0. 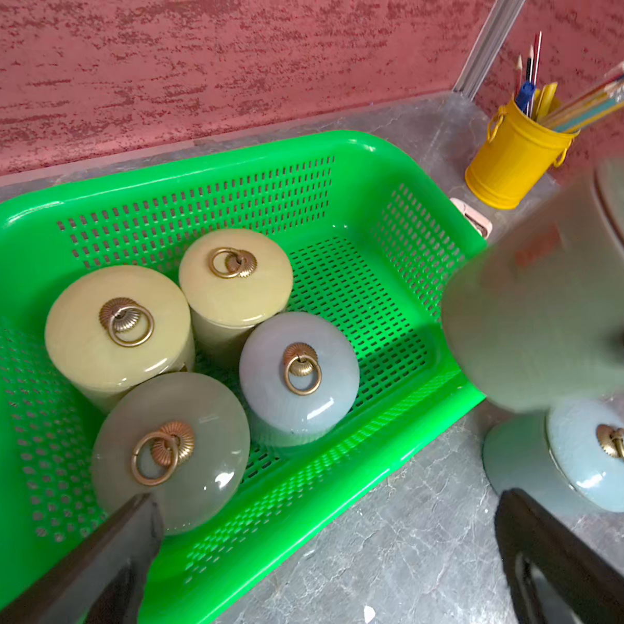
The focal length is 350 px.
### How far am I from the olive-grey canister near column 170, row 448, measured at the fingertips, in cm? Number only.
12.0

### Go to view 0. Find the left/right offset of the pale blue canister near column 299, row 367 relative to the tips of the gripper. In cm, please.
1.8 to the left

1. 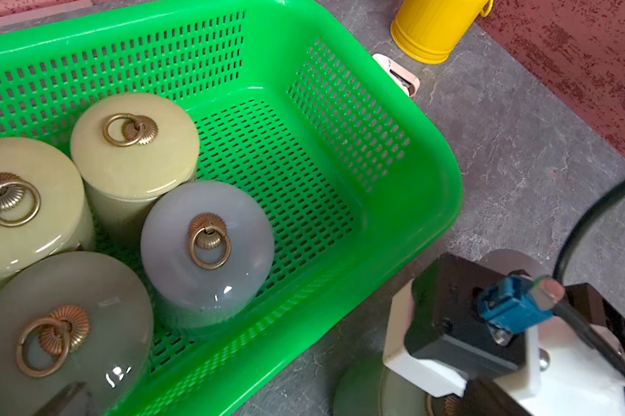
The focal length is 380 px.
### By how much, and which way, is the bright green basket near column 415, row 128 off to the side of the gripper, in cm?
11.6 to the right

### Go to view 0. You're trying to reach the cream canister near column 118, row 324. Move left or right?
left

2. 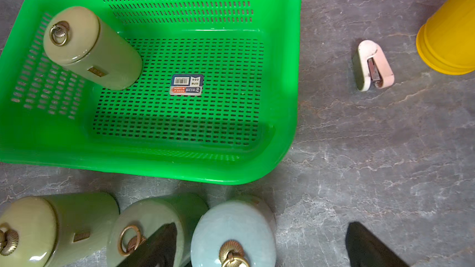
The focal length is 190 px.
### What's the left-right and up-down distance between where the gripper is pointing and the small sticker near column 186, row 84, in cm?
12.1 to the left and 1.2 up

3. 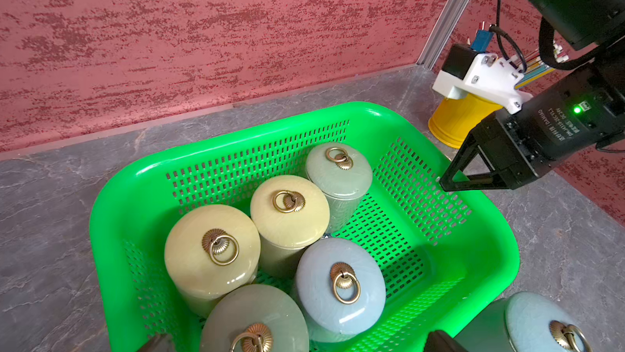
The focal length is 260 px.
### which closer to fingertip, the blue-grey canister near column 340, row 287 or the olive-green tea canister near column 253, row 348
olive-green tea canister

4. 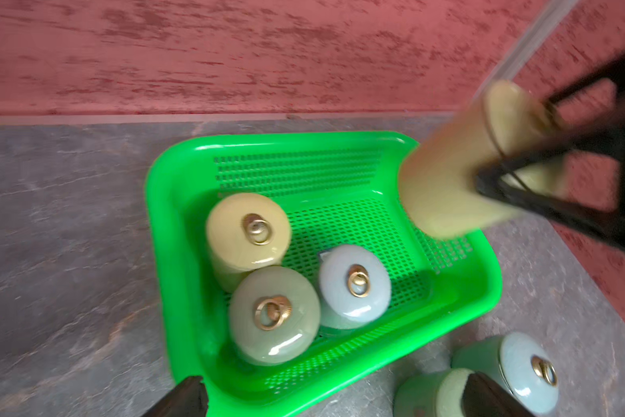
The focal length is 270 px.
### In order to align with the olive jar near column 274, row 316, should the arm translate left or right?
left

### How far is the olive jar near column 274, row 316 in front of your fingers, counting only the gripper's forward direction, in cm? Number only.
11.3

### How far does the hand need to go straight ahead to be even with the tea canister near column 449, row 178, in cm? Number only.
12.1

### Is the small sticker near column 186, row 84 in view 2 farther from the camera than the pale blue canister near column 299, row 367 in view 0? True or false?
true

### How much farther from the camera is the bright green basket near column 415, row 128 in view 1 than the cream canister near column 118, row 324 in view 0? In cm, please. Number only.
11.5

